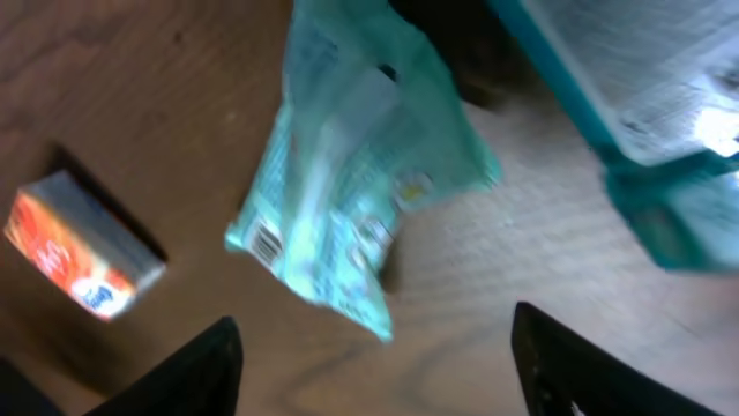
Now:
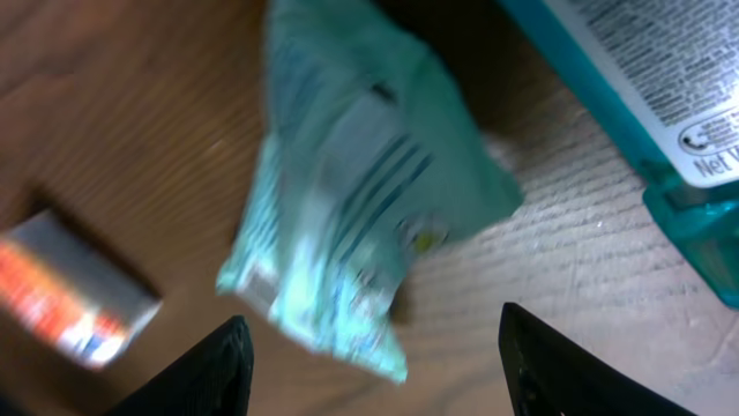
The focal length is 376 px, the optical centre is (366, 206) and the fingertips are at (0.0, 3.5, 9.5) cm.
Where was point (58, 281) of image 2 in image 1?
[72, 235]
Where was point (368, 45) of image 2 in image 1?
[377, 31]
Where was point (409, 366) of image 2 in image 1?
[396, 329]
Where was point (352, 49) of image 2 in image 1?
[365, 34]
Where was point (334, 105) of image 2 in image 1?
[344, 78]
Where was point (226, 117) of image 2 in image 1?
[244, 91]
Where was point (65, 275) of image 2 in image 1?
[79, 230]
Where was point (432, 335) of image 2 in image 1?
[418, 302]
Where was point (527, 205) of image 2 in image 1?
[505, 184]
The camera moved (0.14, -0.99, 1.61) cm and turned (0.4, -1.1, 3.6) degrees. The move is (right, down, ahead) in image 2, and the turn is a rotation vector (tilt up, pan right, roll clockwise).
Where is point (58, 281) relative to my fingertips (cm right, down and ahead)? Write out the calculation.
Same point in image 1: (72, 235)
Lens distortion: small
Corrected for the turn = (72, 235) rotated by (-0.4, 1.1, -3.6) degrees = (86, 255)
Disparity in x = 86 − 58 = 28 px
Pixels from centre = 86 − 366 = -280 px
Depth = (focal length × move right − pixels from centre × move ahead) ÷ disparity = (376 × 0.14 − (-280) × 1.61) ÷ 28 = (52.64 − (-450.8)) ÷ 28 = 503.44 ÷ 28 = 18.0 cm
Right of the camera ≈ -14.9 cm
Down from the camera ≈ 3.6 cm
From the fingertips = (right, down, depth) − fingertips = (-14.9, 3.6, 18.0) − (0.0, 3.5, 9.5) = (-14.9, 0.1, 8.5) cm
Between the fingers? no
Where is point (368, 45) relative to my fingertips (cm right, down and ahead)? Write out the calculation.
Same point in image 1: (377, 31)
Lens distortion: small, but the point shifts too little to triangulate reliably
Estimated depth ≈ 8.8 cm
Right of the camera = (x − centre x) × depth ÷ focal length = (368 − 366) × 8.8 ÷ 376 = 0.0 cm
Down from the camera = (y − centre y) × depth ÷ focal length = (45 − 206) × 8.8 ÷ 376 = -3.8 cm
From the fingertips = (right, down, depth) − fingertips = (0.0, -3.8, 8.8) − (0.0, 3.5, 9.5) = (0.0, -7.3, -0.7) cm
Between the fingers? no
